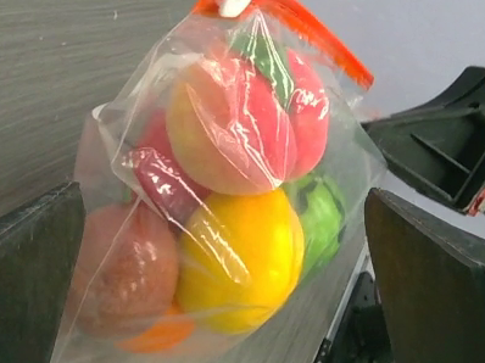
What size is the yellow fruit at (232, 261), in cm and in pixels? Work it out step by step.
Physical size ≈ 6.2 cm
Endpoints: (180, 261), (302, 261)
Apparent size = 302 - 180 = 122 px
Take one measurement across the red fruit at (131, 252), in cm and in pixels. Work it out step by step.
Physical size ≈ 6.8 cm
Endpoints: (111, 336), (143, 203)
Apparent size = sqrt((143 - 111)^2 + (336 - 203)^2) = 137 px
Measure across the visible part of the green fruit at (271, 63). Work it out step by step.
Physical size ≈ 3.6 cm
Endpoints: (244, 31), (294, 89)
Apparent size = sqrt((294 - 244)^2 + (89 - 31)^2) = 77 px
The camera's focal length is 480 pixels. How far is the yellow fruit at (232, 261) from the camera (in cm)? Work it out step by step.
Depth = focal length * physical size / apparent size = 480 * 6.2 / 122 = 24.4 cm
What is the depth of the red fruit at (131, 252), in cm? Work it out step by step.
Depth = focal length * physical size / apparent size = 480 * 6.8 / 137 = 23.8 cm
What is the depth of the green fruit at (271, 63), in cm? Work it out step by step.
Depth = focal length * physical size / apparent size = 480 * 3.6 / 77 = 22.4 cm
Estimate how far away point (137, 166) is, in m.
0.214
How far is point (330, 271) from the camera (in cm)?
57.9
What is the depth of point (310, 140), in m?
0.234
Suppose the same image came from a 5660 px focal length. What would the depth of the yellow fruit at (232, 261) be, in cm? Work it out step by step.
Depth = focal length * physical size / apparent size = 5660 * 6.2 / 122 = 287.6 cm
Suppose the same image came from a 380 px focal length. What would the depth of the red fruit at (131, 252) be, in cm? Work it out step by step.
Depth = focal length * physical size / apparent size = 380 * 6.8 / 137 = 18.9 cm
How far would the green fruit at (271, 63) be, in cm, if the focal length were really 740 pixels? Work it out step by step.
Depth = focal length * physical size / apparent size = 740 * 3.6 / 77 = 34.6 cm
